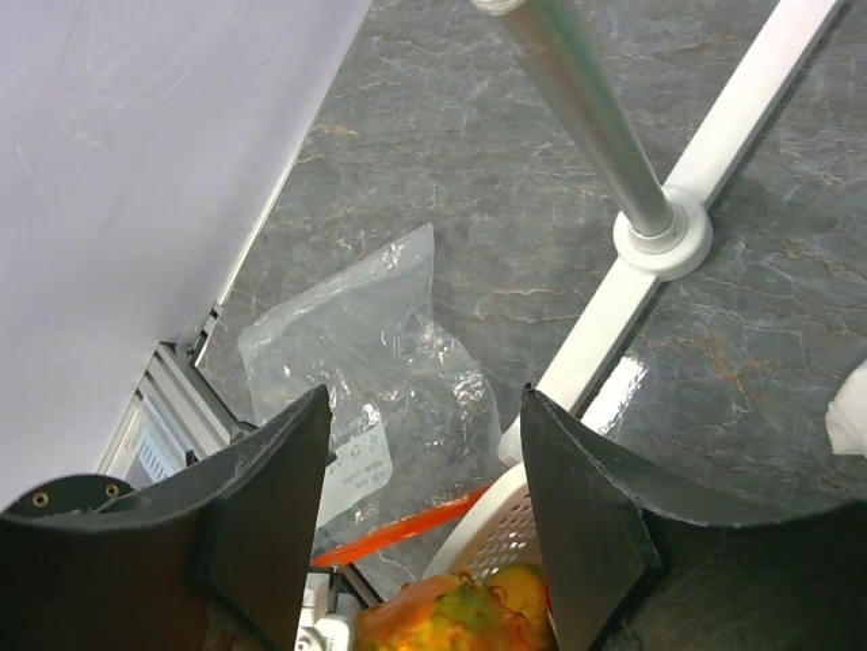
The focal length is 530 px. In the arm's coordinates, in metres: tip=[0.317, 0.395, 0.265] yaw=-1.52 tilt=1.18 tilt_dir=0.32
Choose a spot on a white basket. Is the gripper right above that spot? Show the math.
White basket: pixel (495, 535)
Where the gripper would land: (630, 431)
Gap right in the picture ~ -0.069 m
Gap up in the picture ~ -0.063 m
Picture right, in the arm's axes = (cos(yaw), sin(yaw)) = (cos(-1.52), sin(-1.52)) = (0.051, -0.999)
Picture up, in the arm's axes = (-sin(yaw), cos(yaw)) = (0.999, 0.051)
Move = gap right * picture right + gap up * picture up = -0.069 * (0.051, -0.999) + (-0.063) * (0.999, 0.051) = (-0.066, 0.066) m
Target = tip + move = (0.317, 0.395) + (-0.066, 0.066) = (0.251, 0.461) m
Distance to move = sqrt((-0.066)**2 + 0.066**2) = 0.093 m
Lined up (within 0.02 m)? 0.093 >= 0.02, so no
